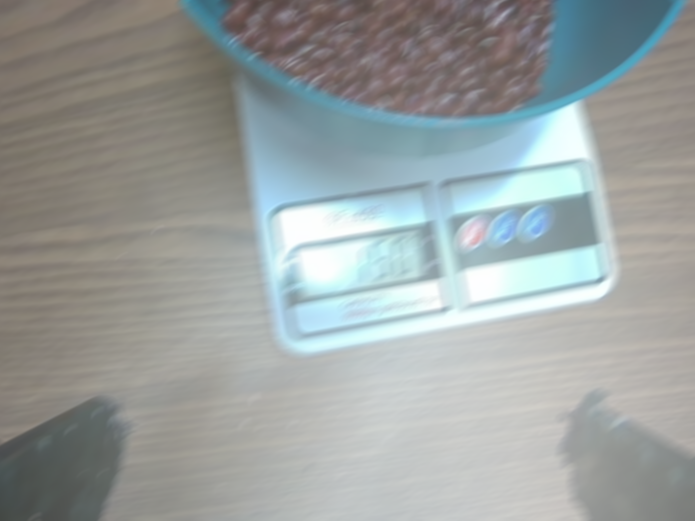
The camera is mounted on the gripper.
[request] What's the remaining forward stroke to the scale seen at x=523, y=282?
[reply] ~109 mm.
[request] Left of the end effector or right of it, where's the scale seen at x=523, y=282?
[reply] Right.
